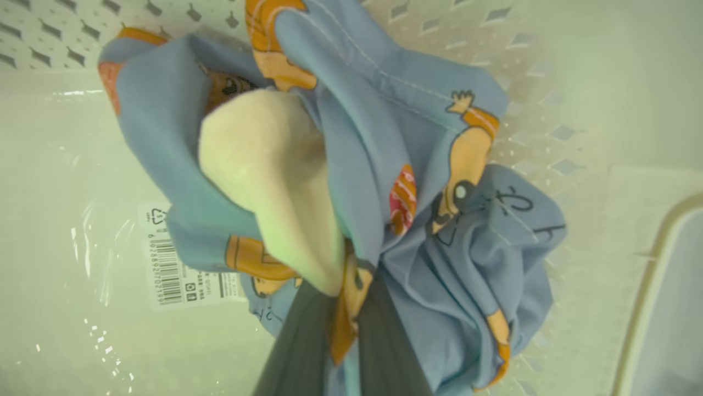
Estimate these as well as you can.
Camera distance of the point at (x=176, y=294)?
14.2 centimeters

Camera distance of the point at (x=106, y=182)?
12.1 centimeters

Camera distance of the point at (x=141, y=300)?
13.6 centimeters

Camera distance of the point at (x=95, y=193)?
12.0 centimeters

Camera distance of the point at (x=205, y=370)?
15.0 centimeters

